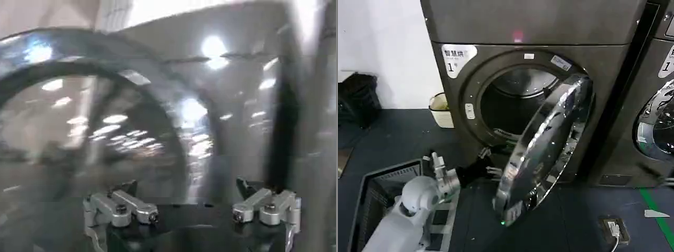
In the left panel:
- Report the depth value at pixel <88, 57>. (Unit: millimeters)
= 182
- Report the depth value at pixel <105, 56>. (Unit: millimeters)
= 181
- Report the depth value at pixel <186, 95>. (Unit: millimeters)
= 174
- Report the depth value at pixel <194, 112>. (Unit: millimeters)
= 173
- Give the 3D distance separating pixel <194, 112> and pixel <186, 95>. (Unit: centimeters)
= 1.4
